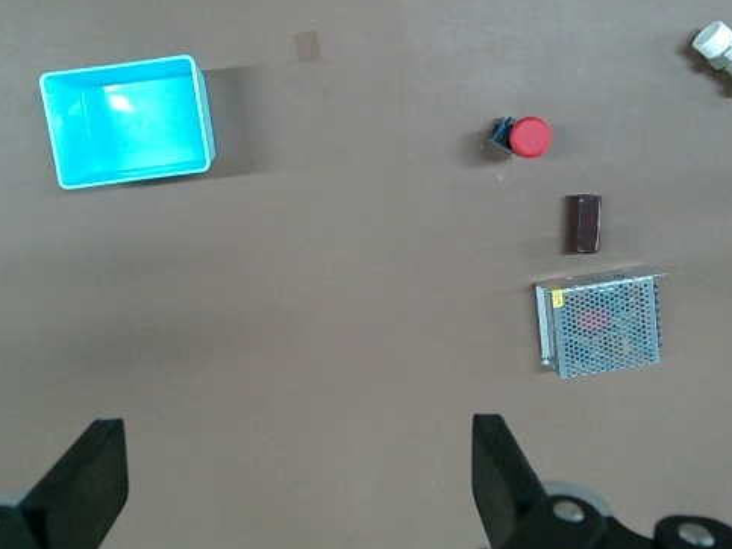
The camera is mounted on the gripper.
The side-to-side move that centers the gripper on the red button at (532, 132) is 0.188 meters right.
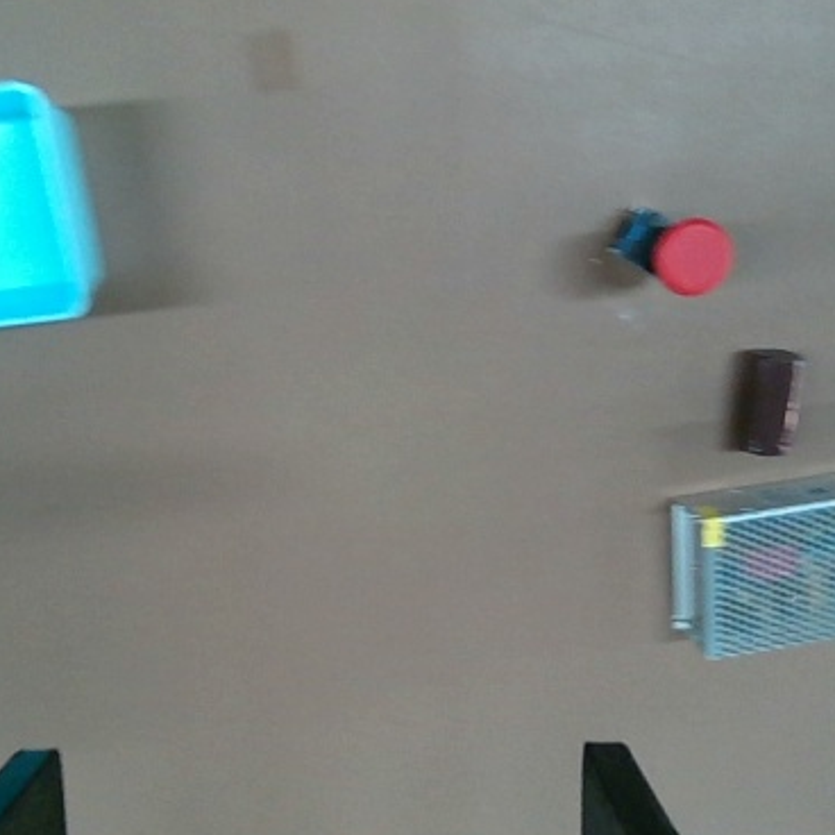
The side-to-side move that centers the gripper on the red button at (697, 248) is 0.164 meters right.
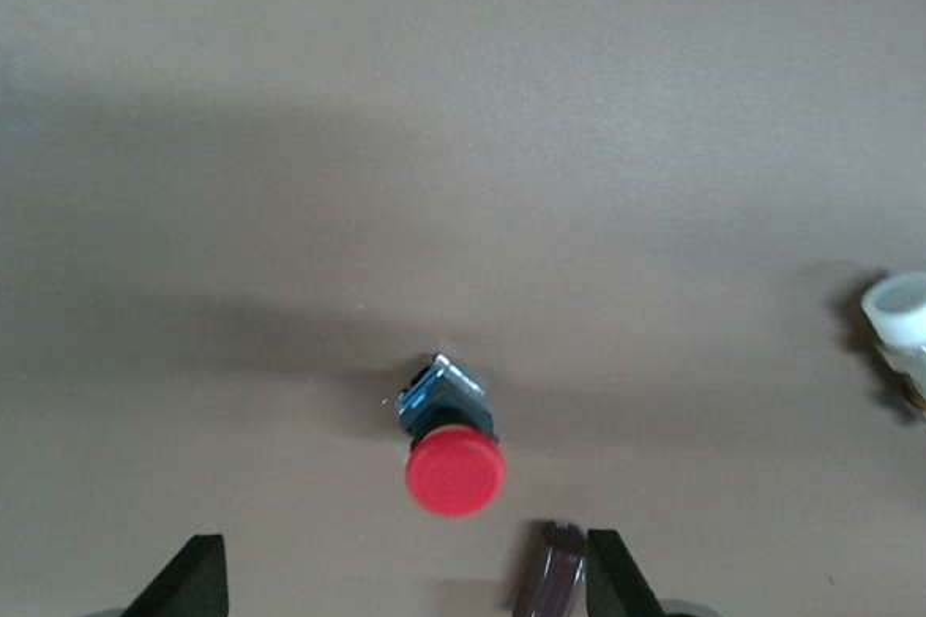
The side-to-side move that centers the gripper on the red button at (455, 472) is 0.013 meters right.
